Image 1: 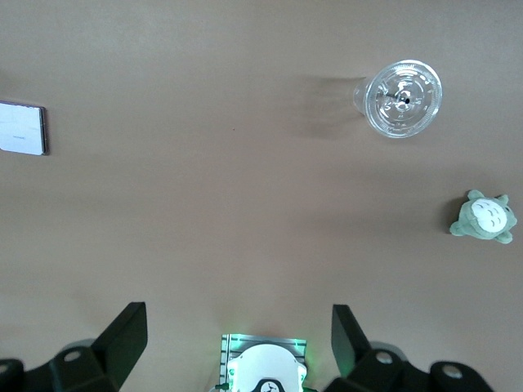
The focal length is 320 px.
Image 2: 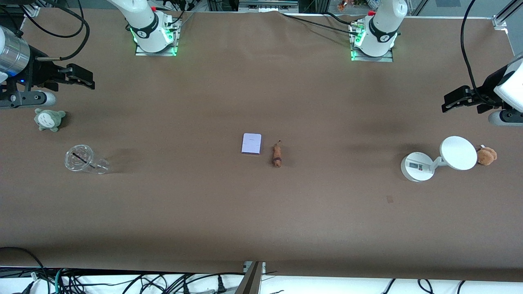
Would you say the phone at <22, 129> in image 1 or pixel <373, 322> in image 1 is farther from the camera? pixel <373, 322> in image 1
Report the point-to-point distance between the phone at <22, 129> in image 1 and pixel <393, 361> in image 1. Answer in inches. 26
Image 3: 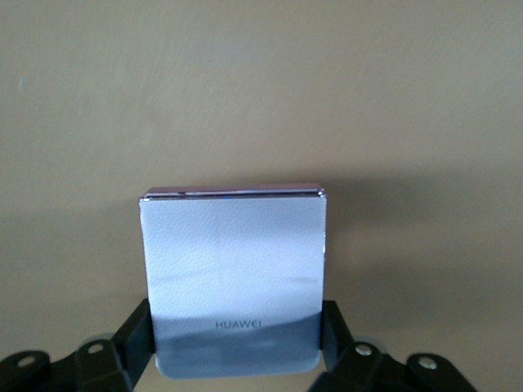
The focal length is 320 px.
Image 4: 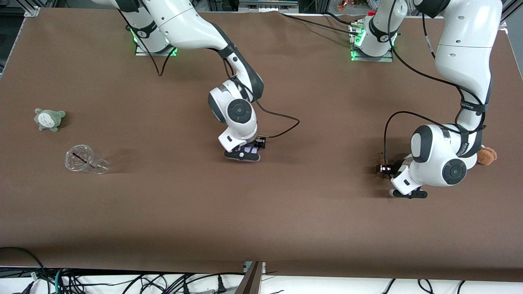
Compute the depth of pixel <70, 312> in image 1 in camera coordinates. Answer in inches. 28
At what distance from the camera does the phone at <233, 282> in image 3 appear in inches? 5
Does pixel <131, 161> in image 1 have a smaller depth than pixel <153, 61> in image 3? Nope
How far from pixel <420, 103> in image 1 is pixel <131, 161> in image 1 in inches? 19
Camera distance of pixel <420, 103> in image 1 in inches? 16
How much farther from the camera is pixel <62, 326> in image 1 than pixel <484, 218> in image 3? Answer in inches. 22
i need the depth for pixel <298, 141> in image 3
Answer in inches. 7
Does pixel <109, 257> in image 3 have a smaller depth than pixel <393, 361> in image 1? Nope
